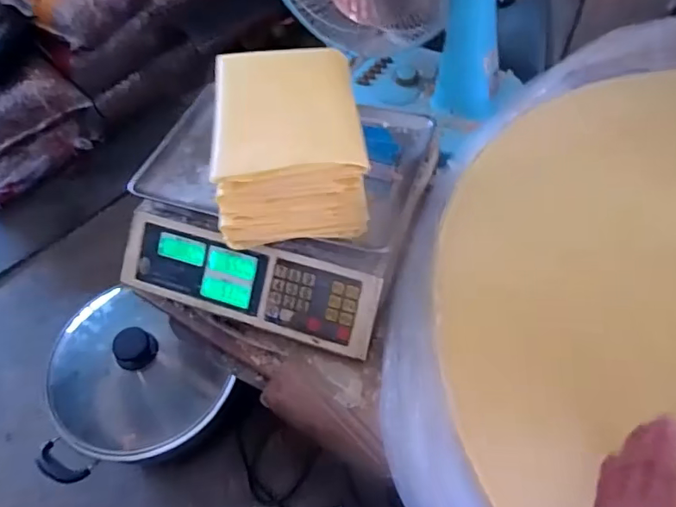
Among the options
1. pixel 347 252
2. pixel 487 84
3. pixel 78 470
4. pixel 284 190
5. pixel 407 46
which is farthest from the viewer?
pixel 407 46

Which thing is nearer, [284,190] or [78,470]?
[284,190]

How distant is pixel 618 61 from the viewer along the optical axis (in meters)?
0.773

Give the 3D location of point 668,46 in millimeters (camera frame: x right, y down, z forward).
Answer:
(511, -319, 792)

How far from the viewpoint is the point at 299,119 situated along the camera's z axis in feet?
1.738

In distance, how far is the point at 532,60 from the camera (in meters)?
0.835

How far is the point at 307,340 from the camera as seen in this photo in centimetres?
58.4

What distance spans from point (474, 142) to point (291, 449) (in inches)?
24.48

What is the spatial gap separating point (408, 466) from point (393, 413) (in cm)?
5.1

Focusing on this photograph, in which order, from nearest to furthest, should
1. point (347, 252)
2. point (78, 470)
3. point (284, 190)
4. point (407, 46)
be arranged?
point (284, 190) < point (347, 252) < point (78, 470) < point (407, 46)

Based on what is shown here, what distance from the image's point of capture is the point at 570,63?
2.512 feet

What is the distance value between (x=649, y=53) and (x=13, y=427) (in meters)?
1.351

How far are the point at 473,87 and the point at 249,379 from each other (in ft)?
1.643

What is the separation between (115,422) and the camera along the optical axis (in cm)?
88.0

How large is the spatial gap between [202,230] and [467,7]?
0.445 m

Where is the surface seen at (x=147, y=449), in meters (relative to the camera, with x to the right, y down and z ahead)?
(-0.305, 0.315, 0.823)

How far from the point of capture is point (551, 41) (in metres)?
0.800

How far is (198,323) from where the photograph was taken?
676 millimetres

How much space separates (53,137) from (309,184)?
3.775 ft

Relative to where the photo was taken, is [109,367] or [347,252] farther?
[109,367]

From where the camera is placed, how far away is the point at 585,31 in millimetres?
769

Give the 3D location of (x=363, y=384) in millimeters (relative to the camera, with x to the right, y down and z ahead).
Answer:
(29, 148, 577)

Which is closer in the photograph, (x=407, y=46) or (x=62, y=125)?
(x=407, y=46)
